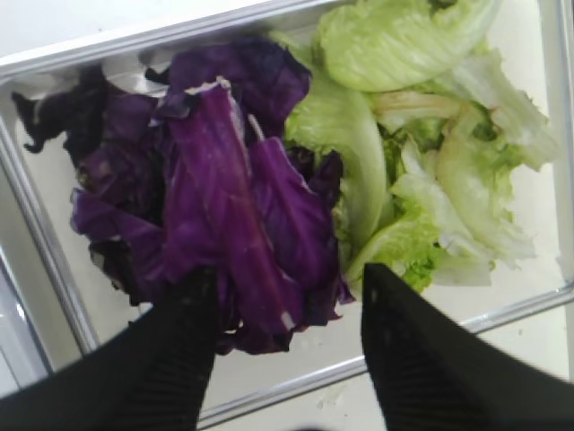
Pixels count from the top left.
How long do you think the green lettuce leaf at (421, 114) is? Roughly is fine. About 3 centimetres
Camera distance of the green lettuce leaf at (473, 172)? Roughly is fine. About 17 centimetres
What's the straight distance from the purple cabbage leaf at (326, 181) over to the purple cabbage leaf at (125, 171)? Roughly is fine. About 7 centimetres
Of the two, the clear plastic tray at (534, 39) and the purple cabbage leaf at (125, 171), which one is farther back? The clear plastic tray
